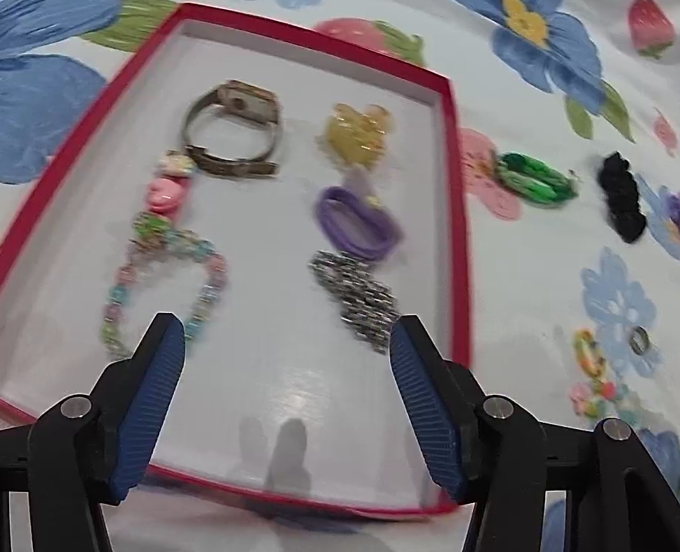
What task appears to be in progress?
Sorting small accessories
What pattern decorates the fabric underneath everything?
Flowers and strawberries
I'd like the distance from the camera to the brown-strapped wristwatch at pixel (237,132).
0.243 metres.
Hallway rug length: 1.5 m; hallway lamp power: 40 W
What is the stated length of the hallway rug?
1.5 m
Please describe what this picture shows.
A two-fingered gripper is positioned over a shallow red-rimmed box holding a watch, a beaded bracelet, a silver chain and other small accessories, with more items lying on the patterned cloth beside it.
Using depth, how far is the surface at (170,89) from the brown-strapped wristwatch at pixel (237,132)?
0.054 metres.
